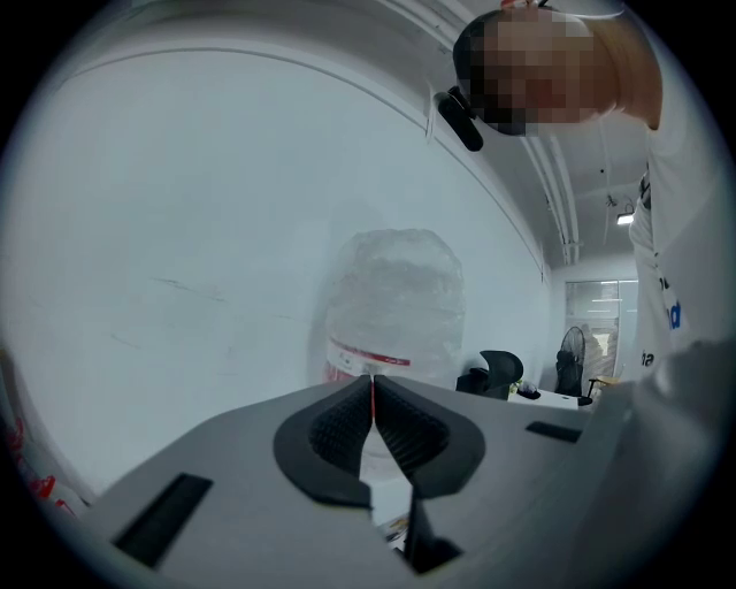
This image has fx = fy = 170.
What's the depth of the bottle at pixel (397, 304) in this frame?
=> about 223 mm
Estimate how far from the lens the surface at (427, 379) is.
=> about 227 mm
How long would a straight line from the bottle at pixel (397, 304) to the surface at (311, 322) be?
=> about 246 mm
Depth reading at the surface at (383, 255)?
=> about 223 mm
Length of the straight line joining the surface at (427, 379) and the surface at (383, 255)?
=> about 184 mm
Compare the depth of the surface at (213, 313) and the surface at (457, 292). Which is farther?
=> the surface at (213, 313)
